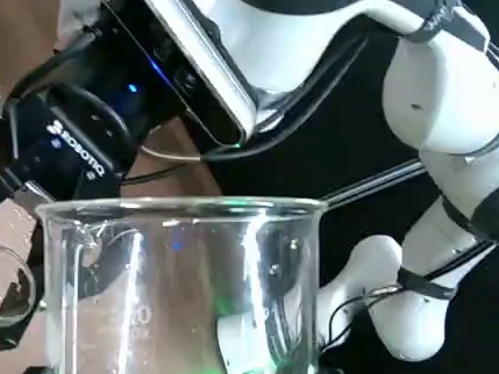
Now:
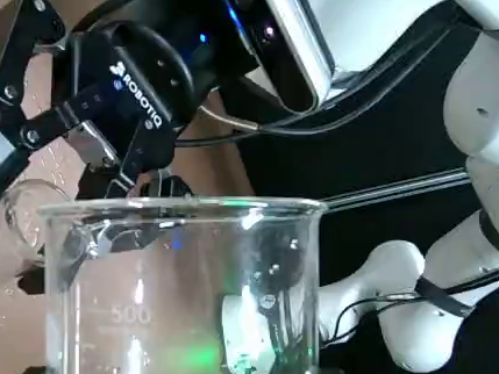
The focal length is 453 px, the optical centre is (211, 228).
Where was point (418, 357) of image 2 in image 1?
[413, 346]
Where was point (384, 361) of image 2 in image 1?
[381, 356]
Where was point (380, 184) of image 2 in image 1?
[352, 182]
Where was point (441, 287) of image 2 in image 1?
[421, 274]
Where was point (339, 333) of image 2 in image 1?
[333, 336]
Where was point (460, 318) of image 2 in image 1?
[445, 301]
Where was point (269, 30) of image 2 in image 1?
[190, 77]
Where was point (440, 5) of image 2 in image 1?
[352, 20]
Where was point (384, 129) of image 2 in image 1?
[345, 130]
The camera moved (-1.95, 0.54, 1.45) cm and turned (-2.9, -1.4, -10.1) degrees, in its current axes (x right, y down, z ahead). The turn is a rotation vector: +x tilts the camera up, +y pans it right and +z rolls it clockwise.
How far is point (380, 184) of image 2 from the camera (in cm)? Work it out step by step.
In image 1: (352, 182)
Lens distortion: small
Without the rotation = (352, 182) rotated by (2.9, 1.4, 10.1) degrees = (373, 185)
Shift in x = 373 - 380 = -7 px, too small to triangulate
Estimated depth ≈ 144.0 cm
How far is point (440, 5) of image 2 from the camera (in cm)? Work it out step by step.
In image 1: (352, 20)
Lens distortion: small
Without the rotation = (352, 20) rotated by (2.9, 1.4, 10.1) degrees = (405, 20)
Shift in x = 405 - 440 = -35 px
Pixels from centre = 405 - 211 = 194 px
Depth = (focal length × move right - pixels from centre × move ahead) / shift = (453 × (-1.95) - 194 × 1.45) / (-35) = (-883.35 - 281.3) / (-35) = -1164.65 / (-35) = 33.3 cm
